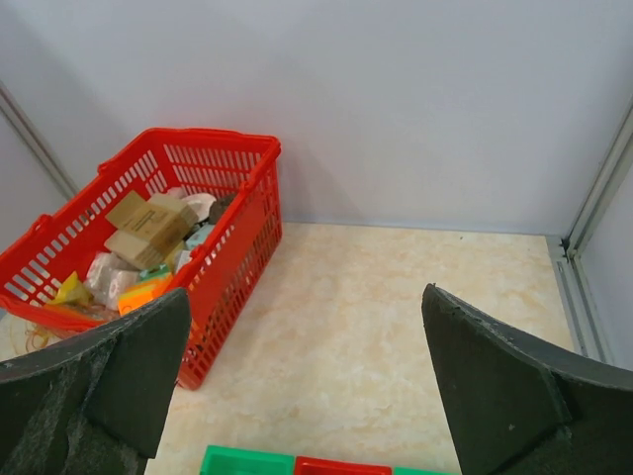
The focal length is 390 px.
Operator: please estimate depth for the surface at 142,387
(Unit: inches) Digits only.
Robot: 4.1
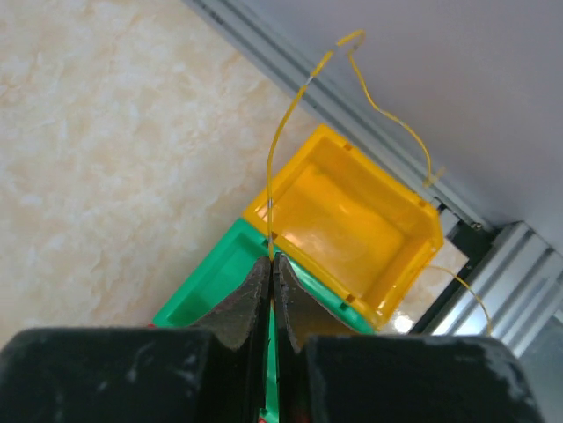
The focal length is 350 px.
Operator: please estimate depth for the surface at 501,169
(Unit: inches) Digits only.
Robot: 14.4
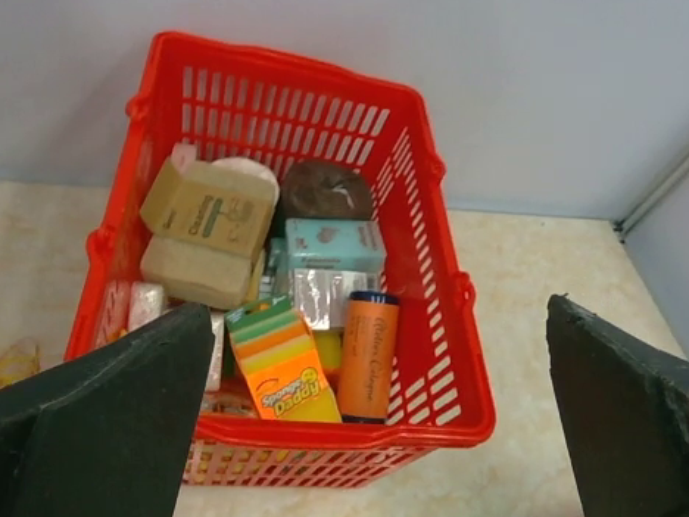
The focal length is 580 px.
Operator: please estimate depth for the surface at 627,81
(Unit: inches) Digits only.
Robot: 32.1
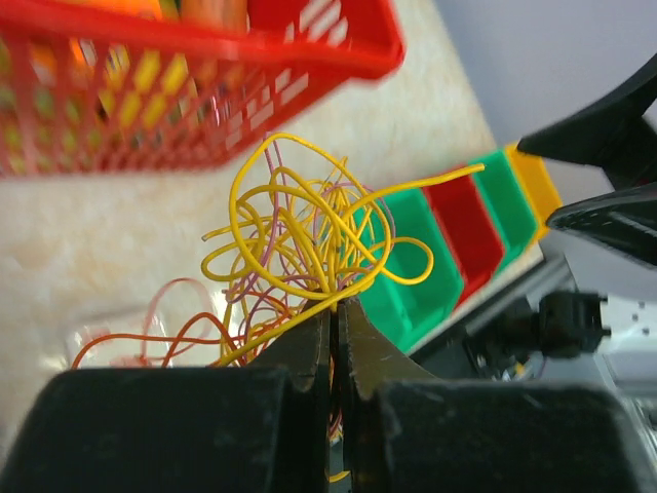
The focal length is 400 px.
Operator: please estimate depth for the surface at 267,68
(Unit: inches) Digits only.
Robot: 8.1
